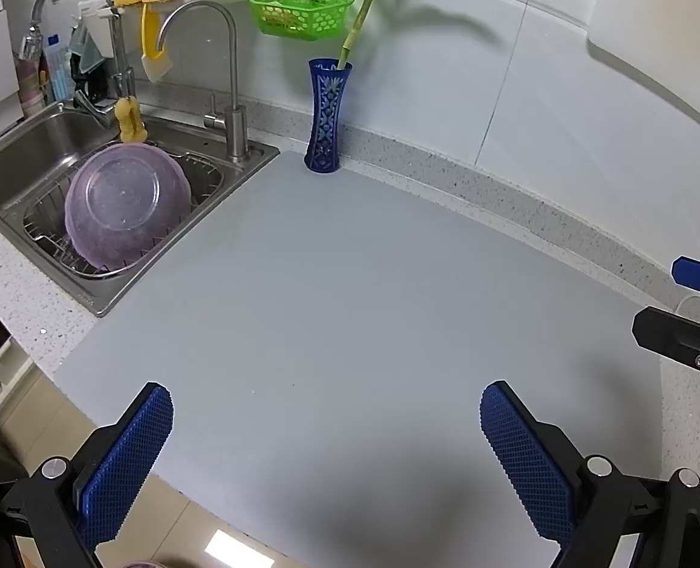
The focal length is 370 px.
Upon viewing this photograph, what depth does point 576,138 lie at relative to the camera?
42.6 centimetres

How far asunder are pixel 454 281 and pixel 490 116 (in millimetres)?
247

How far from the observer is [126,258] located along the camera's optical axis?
0.436m

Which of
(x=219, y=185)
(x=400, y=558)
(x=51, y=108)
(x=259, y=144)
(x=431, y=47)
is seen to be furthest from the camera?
(x=51, y=108)

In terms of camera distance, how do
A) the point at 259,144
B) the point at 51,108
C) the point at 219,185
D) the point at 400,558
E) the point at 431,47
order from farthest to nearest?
the point at 51,108 > the point at 259,144 > the point at 219,185 > the point at 431,47 > the point at 400,558

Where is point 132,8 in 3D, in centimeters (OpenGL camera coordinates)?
(-29.6, 39.0, -34.6)

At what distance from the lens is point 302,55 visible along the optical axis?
513mm

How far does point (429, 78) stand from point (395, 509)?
529 millimetres

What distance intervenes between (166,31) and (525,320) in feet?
1.861

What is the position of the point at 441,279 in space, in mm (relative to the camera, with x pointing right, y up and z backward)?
(115, 6, -458)

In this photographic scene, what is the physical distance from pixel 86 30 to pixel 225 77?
36.5cm

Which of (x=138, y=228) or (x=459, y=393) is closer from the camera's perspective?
(x=459, y=393)

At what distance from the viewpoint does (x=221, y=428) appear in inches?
11.96

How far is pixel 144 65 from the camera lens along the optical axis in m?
0.399

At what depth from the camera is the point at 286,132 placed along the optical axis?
2.031ft

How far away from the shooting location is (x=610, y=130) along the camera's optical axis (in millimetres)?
390

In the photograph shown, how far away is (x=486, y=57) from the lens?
41.0cm

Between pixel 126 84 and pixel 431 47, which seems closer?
pixel 431 47

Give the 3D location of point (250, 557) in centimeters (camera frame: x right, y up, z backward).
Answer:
(-27.0, -77.9, -81.9)

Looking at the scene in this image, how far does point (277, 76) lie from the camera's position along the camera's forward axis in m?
0.557

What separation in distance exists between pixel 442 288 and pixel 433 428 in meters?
0.179

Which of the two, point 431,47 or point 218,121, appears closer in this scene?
point 431,47

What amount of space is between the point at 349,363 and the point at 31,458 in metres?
1.296
